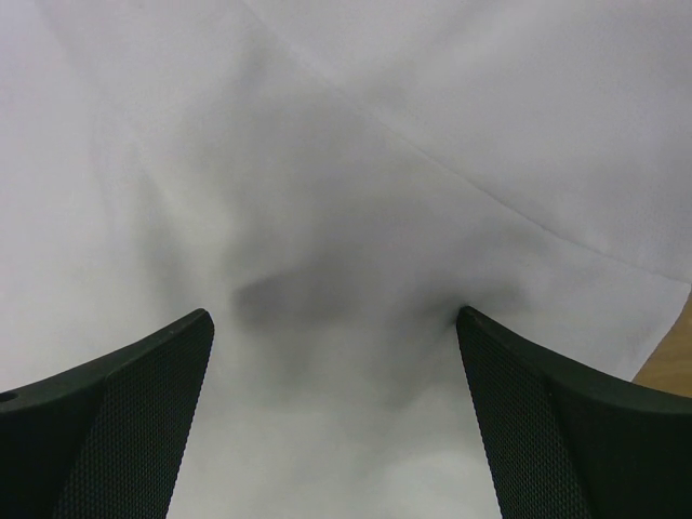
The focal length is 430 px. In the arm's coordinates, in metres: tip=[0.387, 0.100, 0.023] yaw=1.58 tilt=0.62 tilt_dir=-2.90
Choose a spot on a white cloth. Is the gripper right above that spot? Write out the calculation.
White cloth: pixel (330, 173)
Spot straight below the gripper: (337, 306)
Offset right in the image: about -0.001 m
Offset up in the image: about 0.049 m
Image right, in the arm's axes = (cos(yaw), sin(yaw)) = (cos(1.58), sin(1.58)) = (-0.009, 1.000)
Image up, in the arm's axes = (-sin(yaw), cos(yaw)) = (-1.000, -0.009)
Move = offset right * image right + offset up * image up = -0.001 * (-0.009, 1.000) + 0.049 * (-1.000, -0.009) = (-0.049, -0.001) m
Goal = tip + move = (0.387, 0.100) + (-0.049, -0.001) = (0.338, 0.099) m
Distance to move = sqrt((-0.049)^2 + (-0.001)^2) = 0.049 m
Lined up (within 0.02 m)? 0.049 >= 0.02, so no
